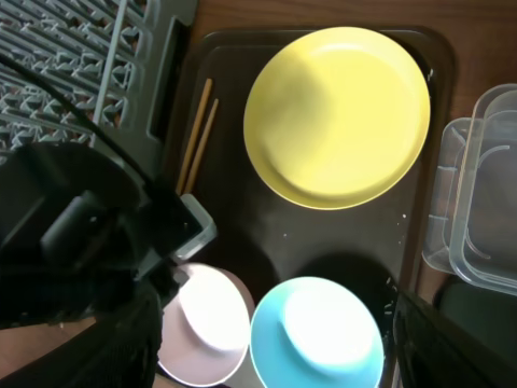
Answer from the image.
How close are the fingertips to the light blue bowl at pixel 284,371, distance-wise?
Around 0.275 meters, I'd say.
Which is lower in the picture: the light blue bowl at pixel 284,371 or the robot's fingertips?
The light blue bowl at pixel 284,371 is lower in the picture.
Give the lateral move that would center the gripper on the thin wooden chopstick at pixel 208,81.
Roughly 0.081 meters left for the thin wooden chopstick at pixel 208,81.
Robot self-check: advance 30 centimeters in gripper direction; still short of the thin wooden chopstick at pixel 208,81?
yep
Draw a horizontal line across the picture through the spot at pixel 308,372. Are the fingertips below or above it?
The fingertips appear above the spot at pixel 308,372 in the picture.
